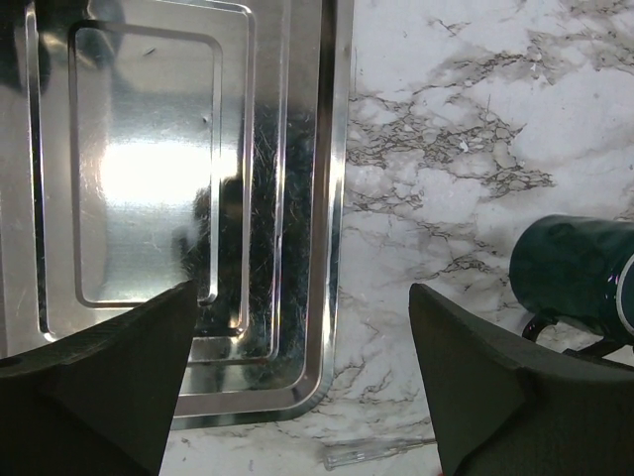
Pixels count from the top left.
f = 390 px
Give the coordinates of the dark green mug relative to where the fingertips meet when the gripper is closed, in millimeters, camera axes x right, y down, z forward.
(182, 2, 120)
